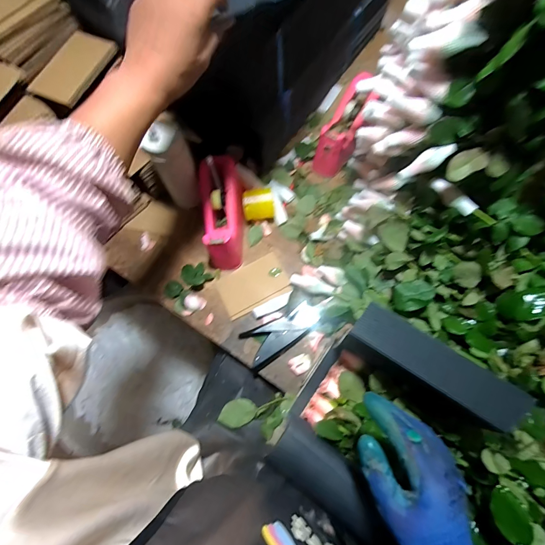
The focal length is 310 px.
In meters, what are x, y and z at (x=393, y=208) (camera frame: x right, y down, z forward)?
(0.212, -0.112, 0.539)

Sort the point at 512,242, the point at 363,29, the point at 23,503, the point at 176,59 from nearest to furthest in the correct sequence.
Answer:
1. the point at 23,503
2. the point at 176,59
3. the point at 512,242
4. the point at 363,29

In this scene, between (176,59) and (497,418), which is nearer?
(176,59)

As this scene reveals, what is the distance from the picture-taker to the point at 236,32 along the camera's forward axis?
17.07 inches

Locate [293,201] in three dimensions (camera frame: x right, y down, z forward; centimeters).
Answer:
(4.6, -15.2, 66.1)

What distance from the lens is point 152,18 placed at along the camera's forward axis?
29.6 cm

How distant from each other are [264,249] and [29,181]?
1.427 ft

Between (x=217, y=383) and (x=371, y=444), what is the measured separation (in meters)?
0.346

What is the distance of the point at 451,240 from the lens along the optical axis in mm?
531

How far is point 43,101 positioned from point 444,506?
780mm

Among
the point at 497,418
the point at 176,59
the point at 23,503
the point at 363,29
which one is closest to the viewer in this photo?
the point at 23,503

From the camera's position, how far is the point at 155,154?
524mm

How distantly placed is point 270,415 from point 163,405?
61.2 centimetres

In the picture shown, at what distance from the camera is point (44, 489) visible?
0.192 m

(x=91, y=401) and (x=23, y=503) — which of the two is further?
(x=91, y=401)

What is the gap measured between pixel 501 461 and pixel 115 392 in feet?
3.480

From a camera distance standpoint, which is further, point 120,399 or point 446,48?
point 120,399

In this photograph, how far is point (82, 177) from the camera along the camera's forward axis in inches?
10.25

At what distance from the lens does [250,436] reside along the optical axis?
51.8cm

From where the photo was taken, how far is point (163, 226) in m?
0.737

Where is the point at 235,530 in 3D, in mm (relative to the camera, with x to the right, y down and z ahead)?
(-30, 208, 247)

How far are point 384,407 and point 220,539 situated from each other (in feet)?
0.636

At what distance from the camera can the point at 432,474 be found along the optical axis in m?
0.278
